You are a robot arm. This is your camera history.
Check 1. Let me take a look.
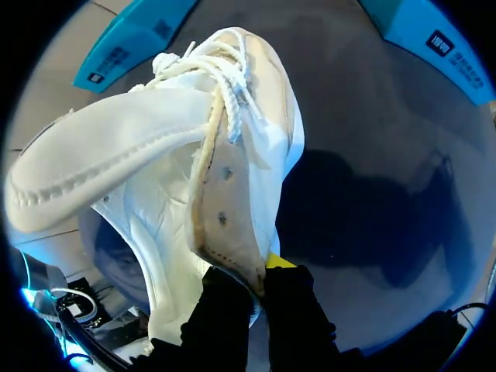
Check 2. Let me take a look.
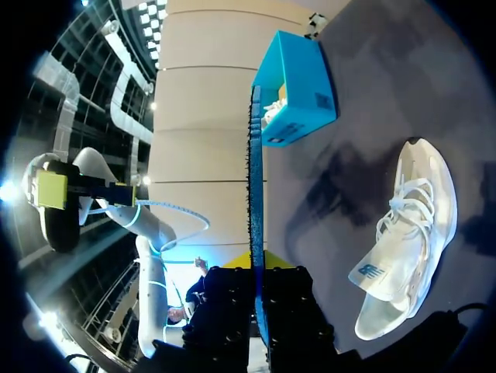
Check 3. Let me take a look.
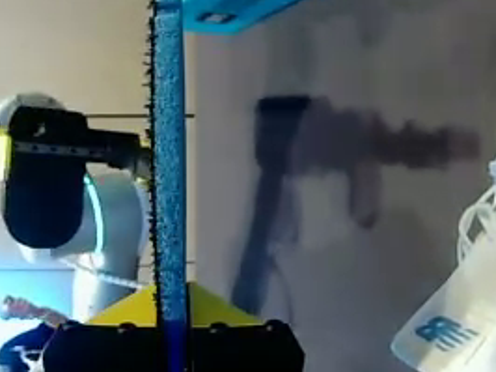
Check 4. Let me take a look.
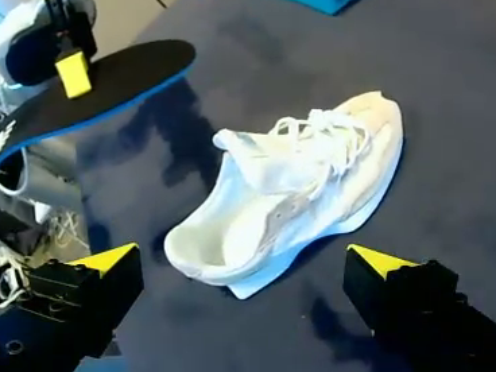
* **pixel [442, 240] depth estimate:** 242 millimetres
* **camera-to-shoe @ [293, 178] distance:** 220 millimetres
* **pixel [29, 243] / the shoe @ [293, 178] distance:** 3082 millimetres
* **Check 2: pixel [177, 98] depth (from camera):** 1548 millimetres
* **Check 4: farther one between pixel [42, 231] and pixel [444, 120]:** pixel [42, 231]
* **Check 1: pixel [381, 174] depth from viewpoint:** 145 millimetres
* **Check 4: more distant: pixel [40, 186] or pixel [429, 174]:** pixel [40, 186]
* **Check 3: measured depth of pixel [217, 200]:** 803 millimetres
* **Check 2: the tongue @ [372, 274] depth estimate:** 108 millimetres
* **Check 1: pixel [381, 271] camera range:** 149 millimetres
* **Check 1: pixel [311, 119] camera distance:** 159 millimetres
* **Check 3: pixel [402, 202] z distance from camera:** 354 millimetres
